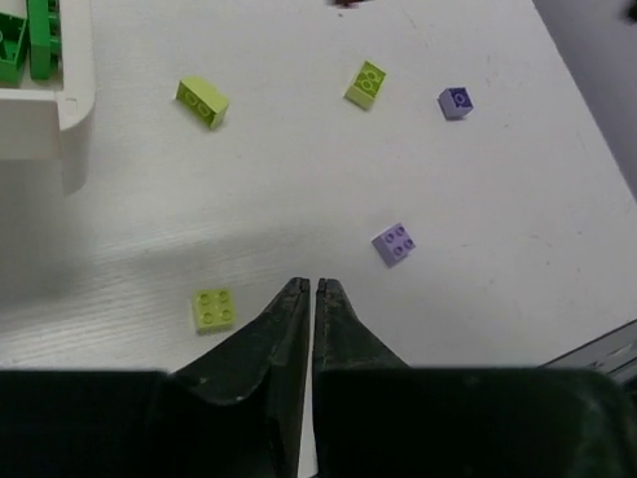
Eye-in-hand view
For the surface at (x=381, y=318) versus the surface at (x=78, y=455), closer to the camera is the surface at (x=78, y=455).
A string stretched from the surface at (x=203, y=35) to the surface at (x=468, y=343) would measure seventeen inches.
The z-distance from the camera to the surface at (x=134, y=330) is seventeen inches.
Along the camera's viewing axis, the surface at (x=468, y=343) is twenty-one inches out.
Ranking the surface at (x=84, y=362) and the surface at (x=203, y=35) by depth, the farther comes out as the surface at (x=203, y=35).
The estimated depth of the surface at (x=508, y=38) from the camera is thirty inches.
